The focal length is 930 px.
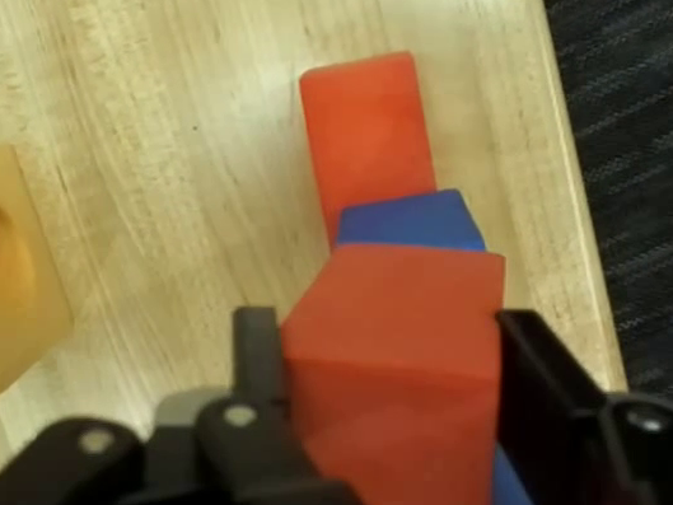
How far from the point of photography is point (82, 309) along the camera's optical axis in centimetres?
35.2

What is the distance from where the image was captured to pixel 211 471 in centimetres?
11.4

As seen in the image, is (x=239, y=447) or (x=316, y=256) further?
(x=316, y=256)

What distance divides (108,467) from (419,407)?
59 millimetres

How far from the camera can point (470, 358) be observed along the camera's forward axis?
15.3 centimetres

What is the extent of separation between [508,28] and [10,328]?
194mm

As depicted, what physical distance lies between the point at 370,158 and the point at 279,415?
0.575ft

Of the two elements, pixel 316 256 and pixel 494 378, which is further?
pixel 316 256

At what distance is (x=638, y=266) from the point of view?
1.368m

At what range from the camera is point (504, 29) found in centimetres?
32.3

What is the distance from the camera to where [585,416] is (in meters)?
0.135

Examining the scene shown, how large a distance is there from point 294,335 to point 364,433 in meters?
0.020

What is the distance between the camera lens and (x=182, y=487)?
0.375 feet

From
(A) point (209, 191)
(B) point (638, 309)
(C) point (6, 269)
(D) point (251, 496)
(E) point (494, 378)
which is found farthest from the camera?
(B) point (638, 309)

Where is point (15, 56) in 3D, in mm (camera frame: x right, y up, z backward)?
(-118, 72, -332)

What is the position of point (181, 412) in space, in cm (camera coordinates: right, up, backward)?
(-2.3, -2.4, -13.6)

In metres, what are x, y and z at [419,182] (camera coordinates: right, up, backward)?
(0.025, 0.022, -0.296)

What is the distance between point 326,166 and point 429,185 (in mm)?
33

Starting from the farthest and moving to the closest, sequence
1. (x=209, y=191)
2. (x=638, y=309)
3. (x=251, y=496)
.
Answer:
(x=638, y=309)
(x=209, y=191)
(x=251, y=496)

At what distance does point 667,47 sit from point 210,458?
1.290 meters

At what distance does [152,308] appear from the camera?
0.351m

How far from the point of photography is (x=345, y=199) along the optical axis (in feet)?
0.967

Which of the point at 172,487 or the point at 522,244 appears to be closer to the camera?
the point at 172,487
